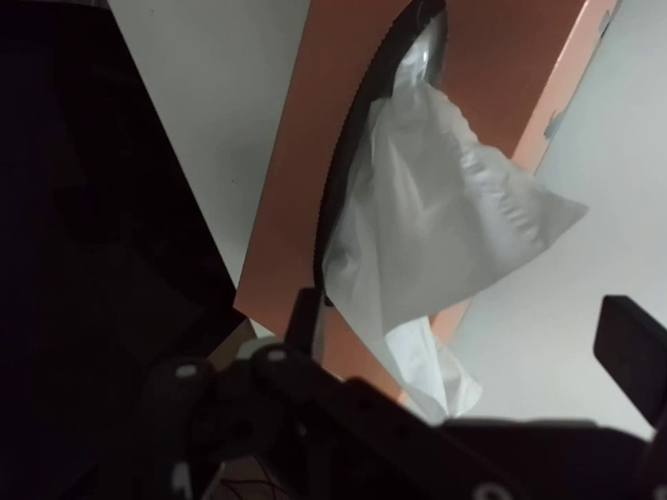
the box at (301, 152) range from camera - 25.8 cm
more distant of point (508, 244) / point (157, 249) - point (157, 249)
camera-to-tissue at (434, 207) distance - 18.0 cm
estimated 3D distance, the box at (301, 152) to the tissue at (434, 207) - 10.0 cm
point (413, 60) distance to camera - 19.8 cm
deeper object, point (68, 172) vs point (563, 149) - point (68, 172)
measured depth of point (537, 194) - 16.7 cm
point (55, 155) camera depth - 59.4 cm
